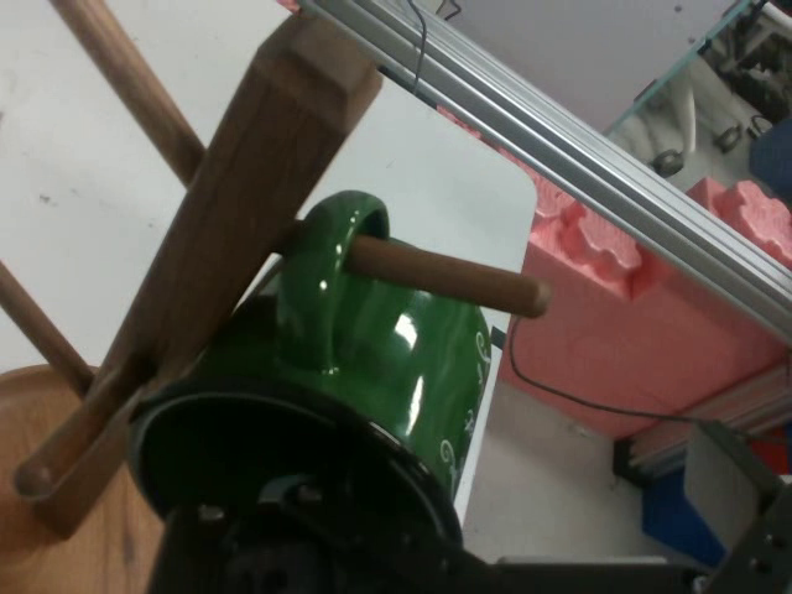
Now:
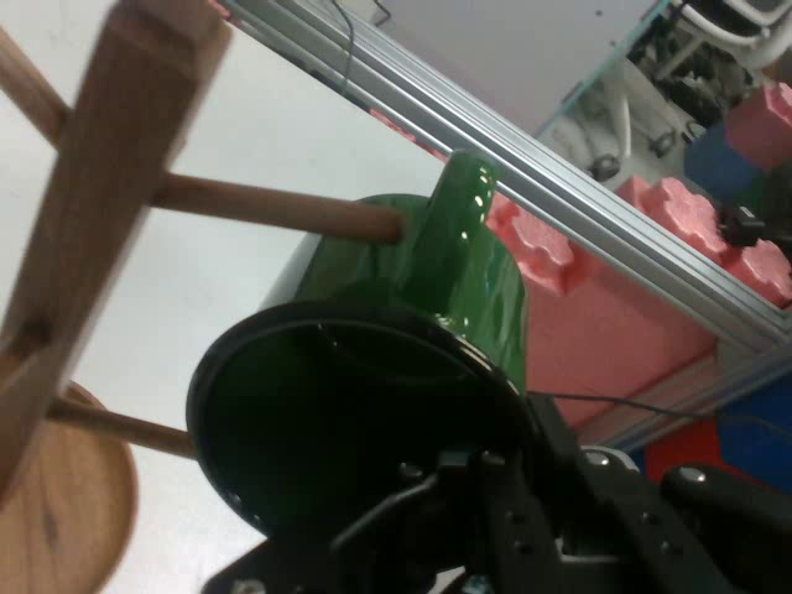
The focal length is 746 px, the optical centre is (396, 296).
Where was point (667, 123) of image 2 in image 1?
[733, 117]
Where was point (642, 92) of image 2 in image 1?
[708, 85]
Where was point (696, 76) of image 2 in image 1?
[763, 68]
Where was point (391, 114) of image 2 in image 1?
[458, 111]
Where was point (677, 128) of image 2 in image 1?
[743, 122]
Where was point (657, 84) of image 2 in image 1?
[723, 77]
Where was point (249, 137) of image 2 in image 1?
hidden
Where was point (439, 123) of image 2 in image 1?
[510, 122]
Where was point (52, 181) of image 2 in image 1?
[177, 222]
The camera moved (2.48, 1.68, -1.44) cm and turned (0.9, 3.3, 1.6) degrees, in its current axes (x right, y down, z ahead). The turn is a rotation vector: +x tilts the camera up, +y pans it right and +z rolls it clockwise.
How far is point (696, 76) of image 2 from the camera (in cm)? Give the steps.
Same point in image 1: (763, 68)
Lens distortion: small
With the camera's turn undone = (763, 68) rotated by (-0.9, -3.3, -1.6) degrees = (703, 77)
Parallax in x = 703 - 696 = 7 px, too small to triangulate
Depth: about 305.7 cm
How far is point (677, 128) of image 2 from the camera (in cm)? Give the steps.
Same point in image 1: (743, 122)
Lens distortion: small
With the camera's turn undone = (743, 122) rotated by (-0.9, -3.3, -1.6) degrees = (686, 130)
Parallax in x = 686 - 677 = 9 px, too small to triangulate
Depth: about 270.7 cm
